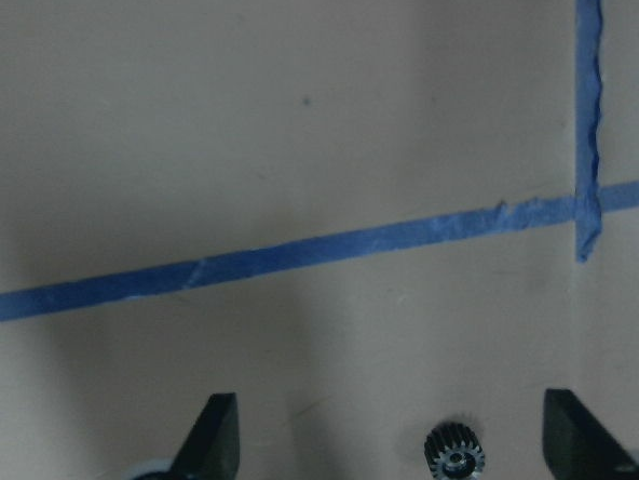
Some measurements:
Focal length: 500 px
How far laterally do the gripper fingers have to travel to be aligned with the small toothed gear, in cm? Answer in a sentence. To line the gripper up with the small toothed gear, it needs to move 2.9 centimeters right.
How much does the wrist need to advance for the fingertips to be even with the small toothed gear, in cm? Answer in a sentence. Along the tool axis, the small toothed gear sits beyond the tool tip by 3.3 centimeters.
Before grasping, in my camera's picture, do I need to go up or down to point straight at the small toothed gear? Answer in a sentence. In the camera picture, the vertical way to aim at the small toothed gear is down.
